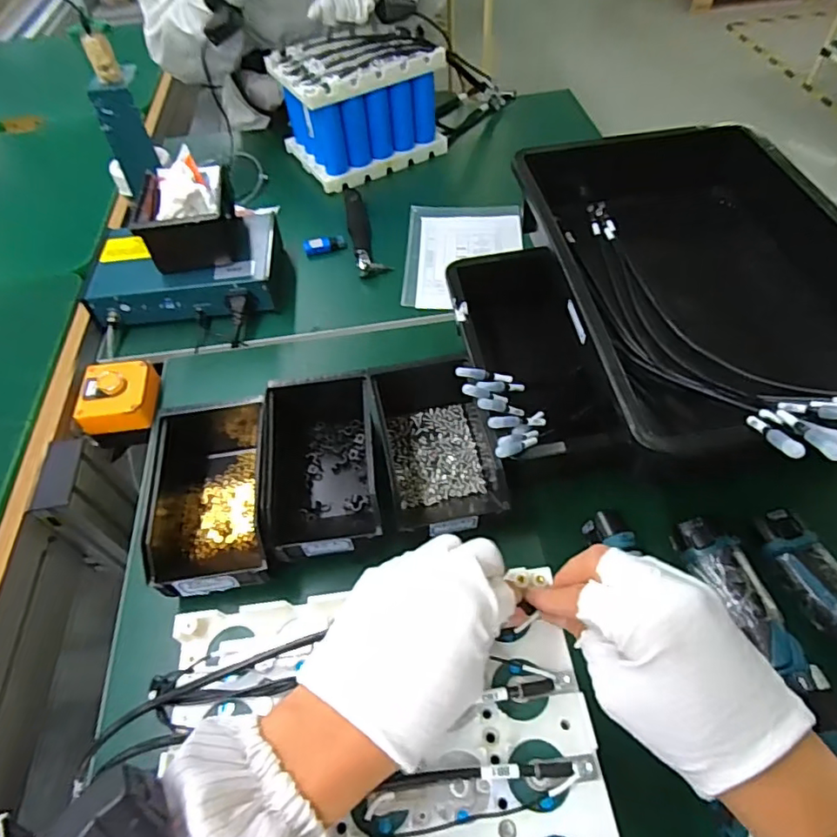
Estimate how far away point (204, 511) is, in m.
0.505
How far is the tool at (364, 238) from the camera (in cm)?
83.3
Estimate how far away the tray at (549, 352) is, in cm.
60.3
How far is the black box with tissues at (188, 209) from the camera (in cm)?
71.9
